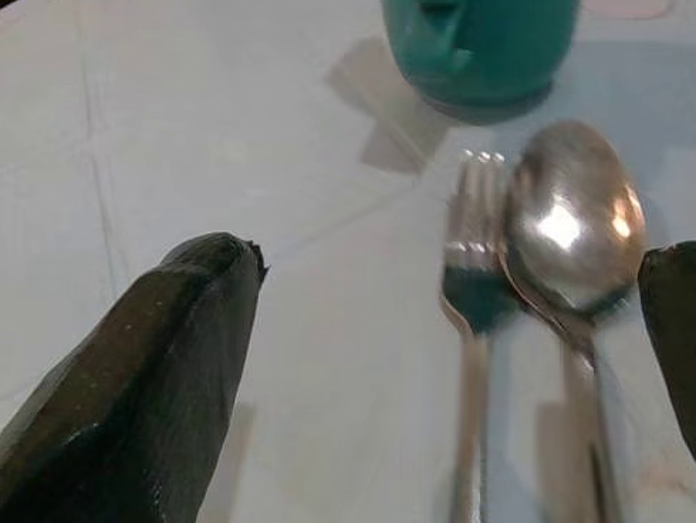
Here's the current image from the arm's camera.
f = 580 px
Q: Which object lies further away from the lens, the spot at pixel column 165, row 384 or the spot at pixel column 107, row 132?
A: the spot at pixel column 107, row 132
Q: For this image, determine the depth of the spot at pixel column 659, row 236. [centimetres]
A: 17 centimeters
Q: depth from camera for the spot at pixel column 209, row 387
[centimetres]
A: 8 centimeters
